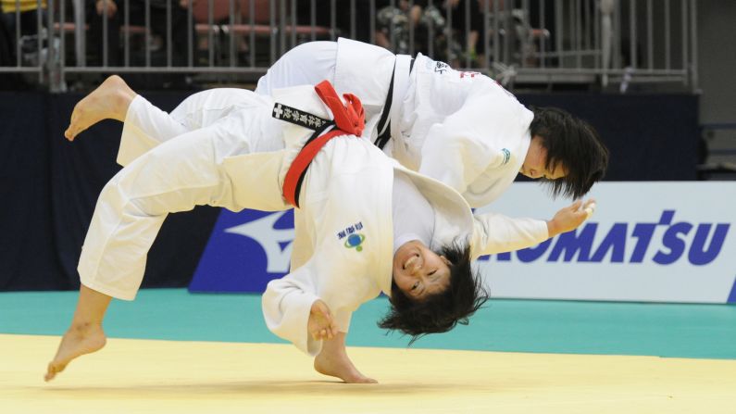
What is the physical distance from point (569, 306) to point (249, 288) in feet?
7.80

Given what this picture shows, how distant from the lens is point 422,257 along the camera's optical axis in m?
6.30

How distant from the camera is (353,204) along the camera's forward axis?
20.9 feet

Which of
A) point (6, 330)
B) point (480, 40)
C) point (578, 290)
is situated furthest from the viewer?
point (480, 40)

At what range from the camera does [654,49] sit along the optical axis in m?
18.9

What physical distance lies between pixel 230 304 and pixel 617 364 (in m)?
5.36

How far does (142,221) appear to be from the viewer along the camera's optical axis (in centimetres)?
684

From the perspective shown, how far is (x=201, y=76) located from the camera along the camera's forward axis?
1590 centimetres

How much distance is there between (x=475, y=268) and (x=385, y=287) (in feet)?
17.7

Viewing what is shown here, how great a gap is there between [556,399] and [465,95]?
211 cm

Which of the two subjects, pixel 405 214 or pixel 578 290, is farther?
pixel 578 290

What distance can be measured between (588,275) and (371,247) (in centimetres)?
708

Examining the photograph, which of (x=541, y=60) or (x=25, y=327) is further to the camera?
(x=541, y=60)

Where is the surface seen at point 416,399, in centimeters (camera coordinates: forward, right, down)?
(616, 12, 48)

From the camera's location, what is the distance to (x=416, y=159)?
26.9ft

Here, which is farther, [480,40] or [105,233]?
[480,40]

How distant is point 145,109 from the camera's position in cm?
732

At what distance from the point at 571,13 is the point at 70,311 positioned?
5790 mm

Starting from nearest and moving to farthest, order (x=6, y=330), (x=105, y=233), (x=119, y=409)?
(x=119, y=409) → (x=105, y=233) → (x=6, y=330)

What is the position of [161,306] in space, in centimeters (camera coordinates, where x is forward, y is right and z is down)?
(1336, -110, 53)

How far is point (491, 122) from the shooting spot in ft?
25.1

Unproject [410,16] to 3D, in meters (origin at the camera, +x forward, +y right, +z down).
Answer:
(15.95, 0.27, -1.22)

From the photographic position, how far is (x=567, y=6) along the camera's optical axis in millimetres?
18187
